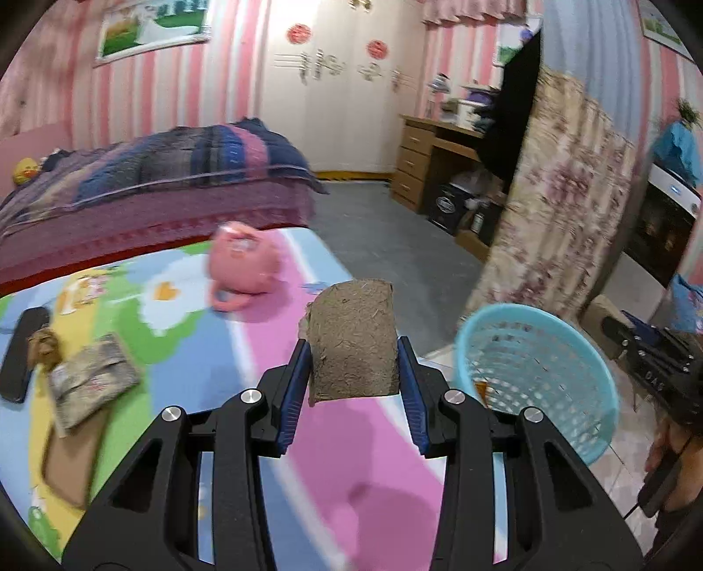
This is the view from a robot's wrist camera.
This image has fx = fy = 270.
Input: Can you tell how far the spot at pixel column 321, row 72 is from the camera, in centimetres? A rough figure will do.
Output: 185 cm
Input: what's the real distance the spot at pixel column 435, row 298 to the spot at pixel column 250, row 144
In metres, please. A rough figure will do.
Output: 1.03 m
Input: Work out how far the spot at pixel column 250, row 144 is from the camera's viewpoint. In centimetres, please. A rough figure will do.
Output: 94 cm
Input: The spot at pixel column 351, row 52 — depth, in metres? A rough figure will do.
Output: 1.80 m
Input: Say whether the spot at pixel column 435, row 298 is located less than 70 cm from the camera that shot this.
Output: no
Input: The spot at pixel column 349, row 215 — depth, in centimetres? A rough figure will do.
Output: 183 cm
